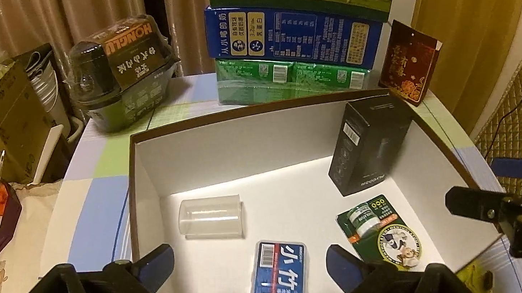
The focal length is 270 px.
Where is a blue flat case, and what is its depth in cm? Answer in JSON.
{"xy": [279, 281], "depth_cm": 25.5}
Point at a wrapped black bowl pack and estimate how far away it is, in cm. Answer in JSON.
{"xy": [122, 69], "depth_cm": 36.5}
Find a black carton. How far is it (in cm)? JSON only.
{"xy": [369, 148], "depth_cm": 28.6}
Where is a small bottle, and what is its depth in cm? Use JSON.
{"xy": [363, 220], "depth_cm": 29.9}
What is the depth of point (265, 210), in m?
0.344
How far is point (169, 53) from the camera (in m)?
0.432
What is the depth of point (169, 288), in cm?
26.8
